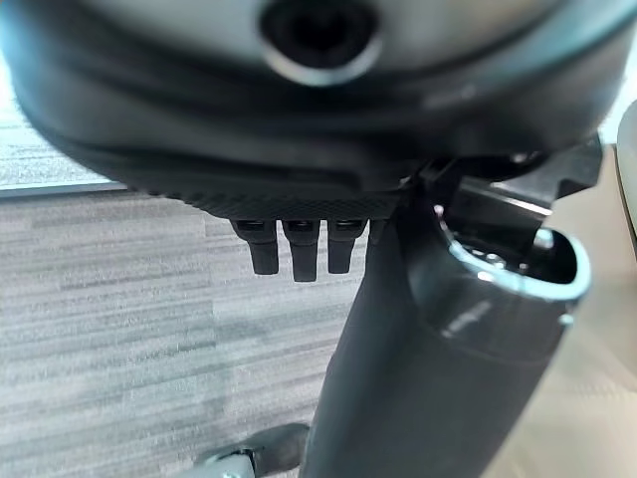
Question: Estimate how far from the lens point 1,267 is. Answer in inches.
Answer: 20.5

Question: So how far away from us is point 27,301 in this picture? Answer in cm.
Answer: 51.9

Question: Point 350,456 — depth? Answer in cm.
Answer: 8.9

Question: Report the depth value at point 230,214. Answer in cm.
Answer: 8.8

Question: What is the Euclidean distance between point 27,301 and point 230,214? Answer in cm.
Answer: 66.8

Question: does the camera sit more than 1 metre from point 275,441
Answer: Nope

